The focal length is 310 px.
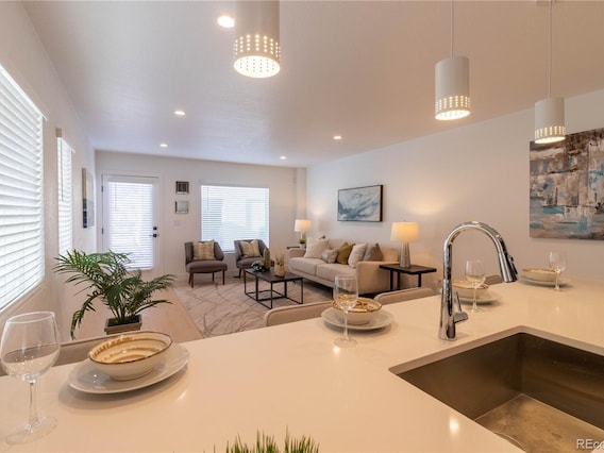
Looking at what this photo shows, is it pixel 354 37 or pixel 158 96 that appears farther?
pixel 158 96

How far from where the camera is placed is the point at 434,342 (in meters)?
1.03

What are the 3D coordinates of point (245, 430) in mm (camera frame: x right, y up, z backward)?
(-110, -395, -610)

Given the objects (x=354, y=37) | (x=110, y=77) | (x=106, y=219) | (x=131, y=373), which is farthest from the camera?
(x=106, y=219)

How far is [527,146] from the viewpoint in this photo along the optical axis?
10.8 ft

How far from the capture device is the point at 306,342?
1.03 meters

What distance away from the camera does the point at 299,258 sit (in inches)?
229

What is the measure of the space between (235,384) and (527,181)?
3.72 meters

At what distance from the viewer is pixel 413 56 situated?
226 centimetres

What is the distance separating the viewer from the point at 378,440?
58cm

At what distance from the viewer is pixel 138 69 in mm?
2506

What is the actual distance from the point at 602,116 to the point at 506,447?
3.53 metres

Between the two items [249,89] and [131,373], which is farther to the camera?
[249,89]

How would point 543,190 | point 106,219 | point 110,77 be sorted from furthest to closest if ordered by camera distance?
point 106,219, point 543,190, point 110,77

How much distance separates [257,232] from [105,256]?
482 centimetres

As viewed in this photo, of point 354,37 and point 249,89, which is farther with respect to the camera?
point 249,89

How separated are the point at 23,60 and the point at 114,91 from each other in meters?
1.17

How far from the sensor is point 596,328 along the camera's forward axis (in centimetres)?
116

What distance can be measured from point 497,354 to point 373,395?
2.31 feet

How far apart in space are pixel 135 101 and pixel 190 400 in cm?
331

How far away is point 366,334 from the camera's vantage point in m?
1.11

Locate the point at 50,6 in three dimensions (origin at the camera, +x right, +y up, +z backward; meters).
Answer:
(-1.43, 1.25, -1.80)

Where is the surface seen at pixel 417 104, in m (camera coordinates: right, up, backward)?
(1.18, 1.25, -3.20)
